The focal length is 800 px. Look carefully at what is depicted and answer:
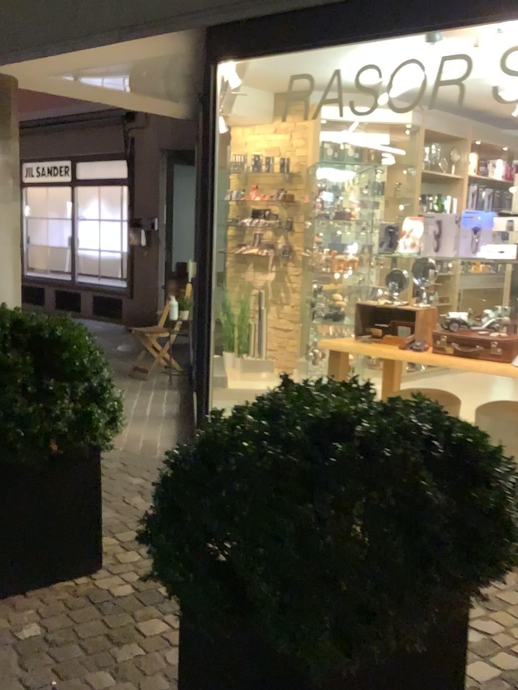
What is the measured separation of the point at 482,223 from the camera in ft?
14.7

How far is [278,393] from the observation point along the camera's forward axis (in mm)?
1804

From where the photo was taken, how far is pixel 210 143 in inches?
176

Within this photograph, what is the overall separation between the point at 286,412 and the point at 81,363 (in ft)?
4.61

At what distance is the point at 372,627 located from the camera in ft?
4.79

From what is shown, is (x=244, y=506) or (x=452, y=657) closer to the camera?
(x=244, y=506)

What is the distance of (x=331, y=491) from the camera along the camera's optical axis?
1.52 metres

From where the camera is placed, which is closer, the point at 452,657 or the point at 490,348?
the point at 452,657

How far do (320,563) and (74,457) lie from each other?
1.73 metres

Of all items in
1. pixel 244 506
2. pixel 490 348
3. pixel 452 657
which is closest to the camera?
pixel 244 506

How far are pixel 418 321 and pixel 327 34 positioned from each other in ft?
5.24

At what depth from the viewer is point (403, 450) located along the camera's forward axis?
1.59 metres

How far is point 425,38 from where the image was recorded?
11.4 ft

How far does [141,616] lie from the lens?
8.93 ft

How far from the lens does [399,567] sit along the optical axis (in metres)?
1.46

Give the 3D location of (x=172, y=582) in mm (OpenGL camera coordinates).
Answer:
(-171, -471, -1583)

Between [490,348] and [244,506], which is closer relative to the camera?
[244,506]

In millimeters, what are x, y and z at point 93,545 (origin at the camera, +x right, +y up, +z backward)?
(-652, -787, -3157)

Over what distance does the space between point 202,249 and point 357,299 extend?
3.17 ft

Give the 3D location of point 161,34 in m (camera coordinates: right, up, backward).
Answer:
(-0.55, 1.75, -4.57)

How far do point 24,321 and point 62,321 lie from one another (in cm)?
14

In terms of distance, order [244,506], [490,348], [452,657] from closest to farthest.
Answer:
[244,506], [452,657], [490,348]

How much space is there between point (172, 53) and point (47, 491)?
2.83m
